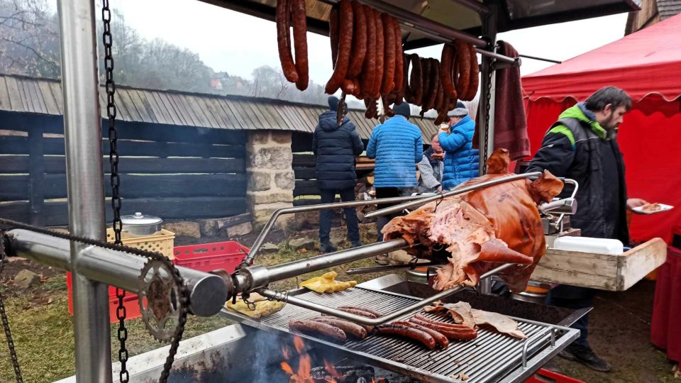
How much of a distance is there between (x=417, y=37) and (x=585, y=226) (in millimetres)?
2341

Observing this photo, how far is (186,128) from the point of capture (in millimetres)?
7945

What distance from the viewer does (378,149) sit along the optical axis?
7.54 metres

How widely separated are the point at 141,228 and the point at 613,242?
15.4ft

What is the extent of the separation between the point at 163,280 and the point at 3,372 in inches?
153

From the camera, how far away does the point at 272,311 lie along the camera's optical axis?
9.58 ft

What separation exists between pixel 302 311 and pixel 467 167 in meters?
3.93

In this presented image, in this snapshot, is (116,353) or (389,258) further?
(389,258)

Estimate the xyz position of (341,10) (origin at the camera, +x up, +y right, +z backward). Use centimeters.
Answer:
(100, 1, -247)

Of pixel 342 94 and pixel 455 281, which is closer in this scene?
pixel 455 281

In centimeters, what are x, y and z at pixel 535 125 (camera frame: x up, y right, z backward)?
(95, 283, -647)

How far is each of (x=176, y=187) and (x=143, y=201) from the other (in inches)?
23.8

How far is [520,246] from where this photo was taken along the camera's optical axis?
268cm

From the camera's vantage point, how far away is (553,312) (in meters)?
2.88

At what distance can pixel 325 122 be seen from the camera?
802 centimetres

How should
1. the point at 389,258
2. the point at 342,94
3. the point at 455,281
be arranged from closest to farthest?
the point at 455,281
the point at 342,94
the point at 389,258

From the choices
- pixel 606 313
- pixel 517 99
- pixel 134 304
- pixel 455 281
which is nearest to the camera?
pixel 455 281

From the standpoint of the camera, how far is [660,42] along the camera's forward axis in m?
5.66

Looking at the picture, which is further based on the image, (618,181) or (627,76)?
(627,76)

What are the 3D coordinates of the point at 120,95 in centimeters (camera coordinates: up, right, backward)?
(155, -354, -716)

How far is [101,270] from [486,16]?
3.57m

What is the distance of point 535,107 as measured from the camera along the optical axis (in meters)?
6.40

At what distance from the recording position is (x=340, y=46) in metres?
2.48
